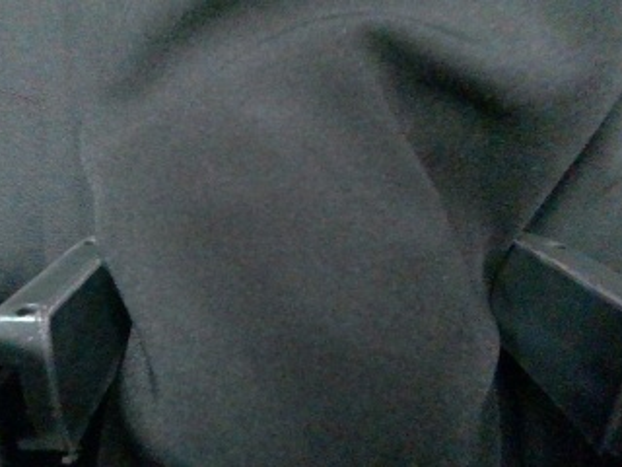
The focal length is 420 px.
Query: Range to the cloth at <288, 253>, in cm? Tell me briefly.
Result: From the viewpoint of this photo, the cloth at <288, 253> is 7.0 centimeters away.
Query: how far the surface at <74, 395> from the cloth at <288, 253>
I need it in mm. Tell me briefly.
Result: A string stretched from the surface at <74, 395> to the cloth at <288, 253> would measure 41 millimeters.
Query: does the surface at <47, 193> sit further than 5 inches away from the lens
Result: nope
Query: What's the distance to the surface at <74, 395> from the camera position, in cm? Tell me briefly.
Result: Measured from the camera, the surface at <74, 395> is 6.4 centimeters away.
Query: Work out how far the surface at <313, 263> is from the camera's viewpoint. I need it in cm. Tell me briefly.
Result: The surface at <313, 263> appears at a camera distance of 7.1 centimeters.
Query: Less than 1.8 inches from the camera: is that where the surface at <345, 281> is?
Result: nope
